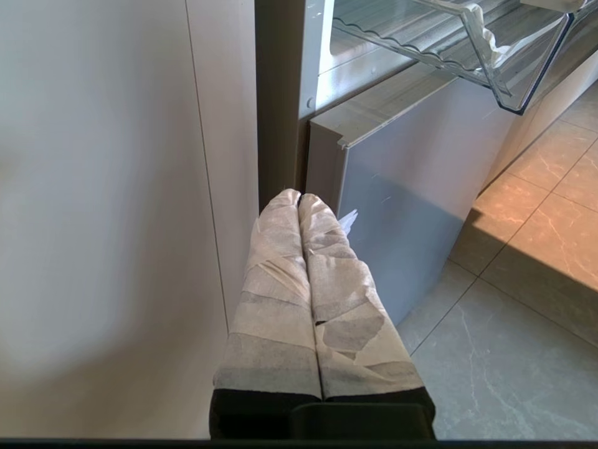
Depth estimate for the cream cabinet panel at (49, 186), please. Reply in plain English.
About 0.263 m from the camera.
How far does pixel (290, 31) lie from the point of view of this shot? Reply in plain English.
About 0.361 m.
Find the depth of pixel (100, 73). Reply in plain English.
0.251 m, roughly.
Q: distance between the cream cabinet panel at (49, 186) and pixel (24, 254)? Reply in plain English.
~0.055 m
